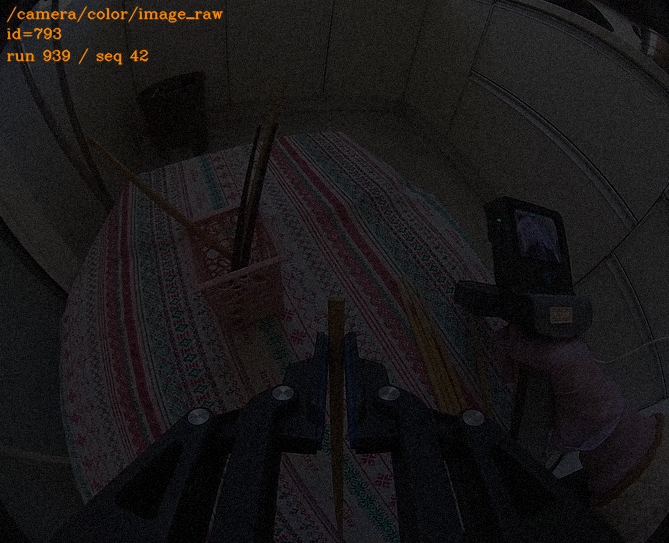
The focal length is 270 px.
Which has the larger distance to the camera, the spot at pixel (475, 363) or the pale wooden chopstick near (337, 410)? It would be the spot at pixel (475, 363).
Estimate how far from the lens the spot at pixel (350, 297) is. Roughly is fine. Roughly 298 millimetres.
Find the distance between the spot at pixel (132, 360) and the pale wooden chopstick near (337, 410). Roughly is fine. Around 249 millimetres.
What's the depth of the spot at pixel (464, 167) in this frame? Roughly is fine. Approximately 886 millimetres.
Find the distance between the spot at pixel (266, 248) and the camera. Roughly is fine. It's about 233 millimetres away.
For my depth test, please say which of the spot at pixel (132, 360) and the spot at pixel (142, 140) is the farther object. the spot at pixel (142, 140)
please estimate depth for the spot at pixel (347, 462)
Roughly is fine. I'd say 201 millimetres.
